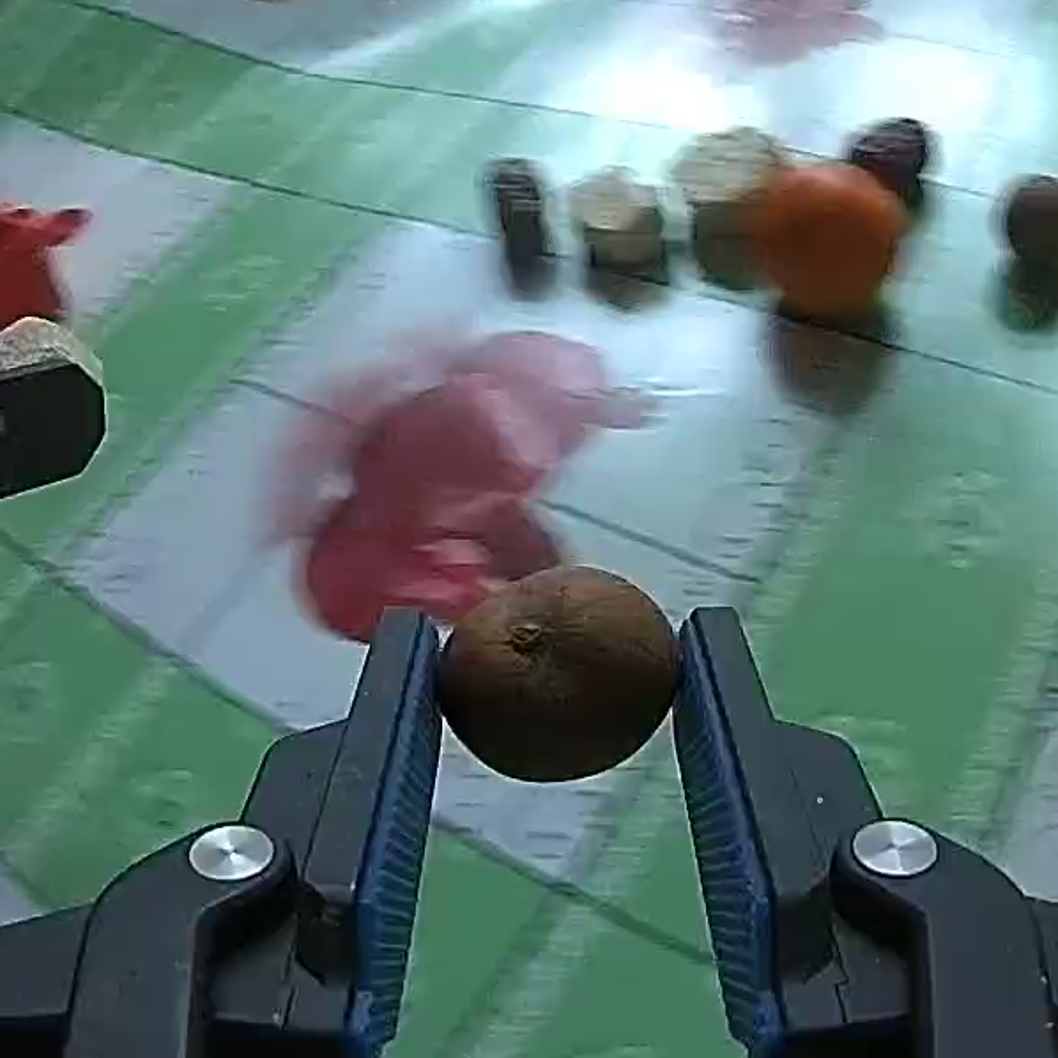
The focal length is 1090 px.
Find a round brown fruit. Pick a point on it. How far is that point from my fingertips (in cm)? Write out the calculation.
Where the fingertips would meet: pixel (545, 670), depth ≈ 12.9 cm
Round brown fruit: pixel (561, 664), depth ≈ 11.4 cm
Ahead = object depth - fingertip depth = 11.4 - 12.9 = -1.5 cm
Right of the fingertips ≈ 0.2 cm
Down from the fingertips ≈ -0.5 cm
Total distance = √(ahead² + right² + down²) = √((-1.5)² + 0.2² + (-0.5)²) = 1.6 cm
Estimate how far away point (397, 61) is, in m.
0.370
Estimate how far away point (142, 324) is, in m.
0.298
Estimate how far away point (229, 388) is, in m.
0.271
